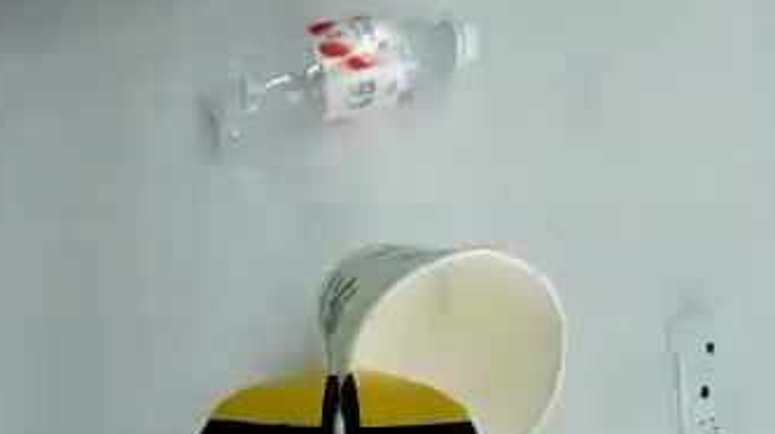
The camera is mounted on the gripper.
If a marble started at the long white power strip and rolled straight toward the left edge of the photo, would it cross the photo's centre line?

yes

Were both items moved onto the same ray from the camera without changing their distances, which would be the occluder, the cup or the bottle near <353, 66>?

the cup

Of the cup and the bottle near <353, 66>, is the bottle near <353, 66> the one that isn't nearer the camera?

yes

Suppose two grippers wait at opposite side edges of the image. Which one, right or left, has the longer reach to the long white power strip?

left

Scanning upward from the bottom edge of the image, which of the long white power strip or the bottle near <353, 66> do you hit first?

the long white power strip

